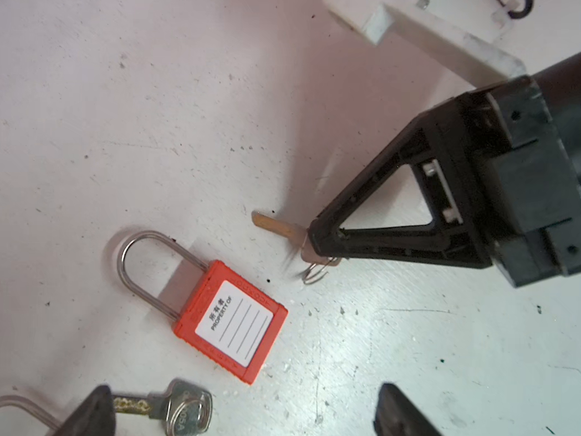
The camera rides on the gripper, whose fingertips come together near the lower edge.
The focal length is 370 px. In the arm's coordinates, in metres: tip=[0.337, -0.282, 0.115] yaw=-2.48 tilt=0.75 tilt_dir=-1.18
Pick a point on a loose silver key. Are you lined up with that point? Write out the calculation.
Loose silver key: pixel (184, 412)
Going straight down, the gripper lands at: (191, 355)
Gap right in the image: about -0.002 m
Gap up in the image: about -0.024 m
Image right, in the arm's axes = (cos(yaw), sin(yaw)) = (cos(-2.48), sin(-2.48)) = (-0.789, -0.614)
Image up, in the arm's axes = (-sin(yaw), cos(yaw)) = (0.614, -0.789)
Move = gap right * image right + gap up * image up = -0.002 * (-0.789, -0.614) + (-0.024) * (0.614, -0.789) = (-0.013, 0.020) m
Target = tip + move = (0.337, -0.282) + (-0.013, 0.020) = (0.324, -0.262) m
Length of the move = sqrt((-0.013)^2 + 0.020^2) = 0.024 m
Lined up (within 0.02 m)? 0.024 >= 0.02, so no
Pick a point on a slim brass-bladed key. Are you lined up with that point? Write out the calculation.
Slim brass-bladed key: pixel (270, 223)
Going straight down, the gripper lands at: (191, 355)
Gap right in the image: about 0.044 m
Gap up in the image: about 0.066 m
Image right, in the arm's axes = (cos(yaw), sin(yaw)) = (cos(-2.48), sin(-2.48)) = (-0.789, -0.614)
Image up, in the arm's axes = (-sin(yaw), cos(yaw)) = (0.614, -0.789)
Move = gap right * image right + gap up * image up = 0.044 * (-0.789, -0.614) + 0.066 * (0.614, -0.789) = (0.006, -0.079) m
Target = tip + move = (0.337, -0.282) + (0.006, -0.079) = (0.343, -0.361) m
Length of the move = sqrt(0.006^2 + (-0.079)^2) = 0.079 m
Lined up (within 0.02 m)? 0.079 >= 0.02, so no
